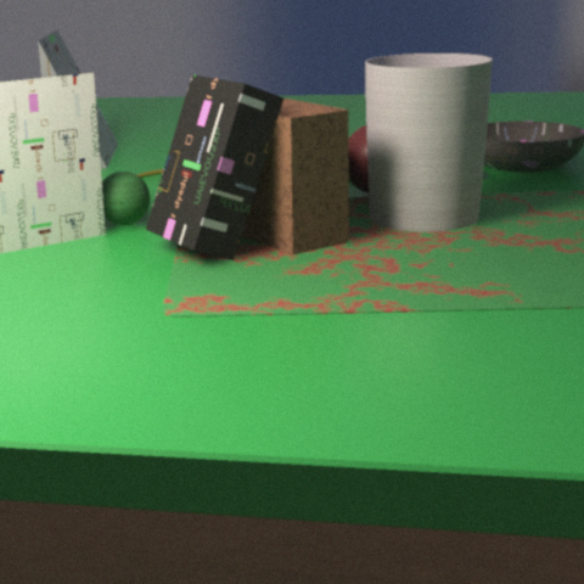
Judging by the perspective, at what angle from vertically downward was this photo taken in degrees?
71°.

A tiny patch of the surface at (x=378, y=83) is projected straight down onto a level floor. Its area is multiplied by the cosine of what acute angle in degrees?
89°.

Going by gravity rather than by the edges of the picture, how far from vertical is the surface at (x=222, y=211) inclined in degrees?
0°.

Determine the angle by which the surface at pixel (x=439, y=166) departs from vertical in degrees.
3°.

